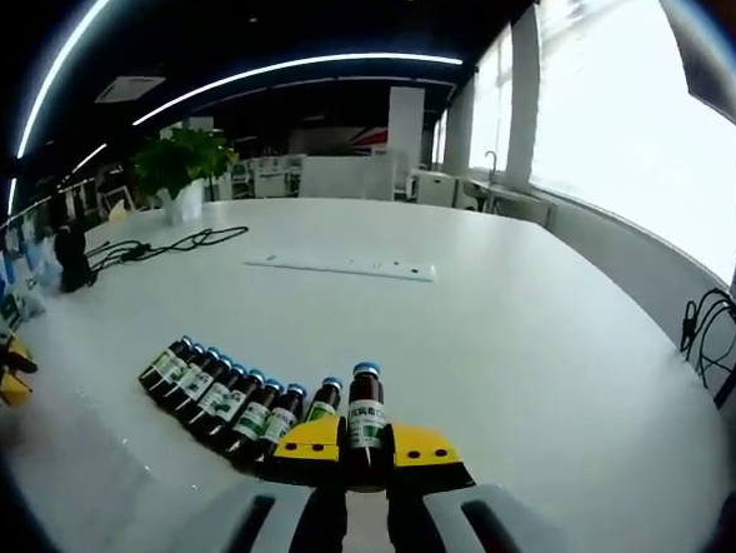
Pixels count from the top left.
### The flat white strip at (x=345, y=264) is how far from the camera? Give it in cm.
40.0 centimeters

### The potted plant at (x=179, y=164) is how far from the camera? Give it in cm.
57.6 centimeters

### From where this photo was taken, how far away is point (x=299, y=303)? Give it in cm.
29.8 centimeters

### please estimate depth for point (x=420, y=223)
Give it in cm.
65.6 centimeters

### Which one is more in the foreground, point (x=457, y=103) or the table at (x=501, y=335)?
the table at (x=501, y=335)

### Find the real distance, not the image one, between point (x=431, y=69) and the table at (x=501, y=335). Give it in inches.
194.8 inches

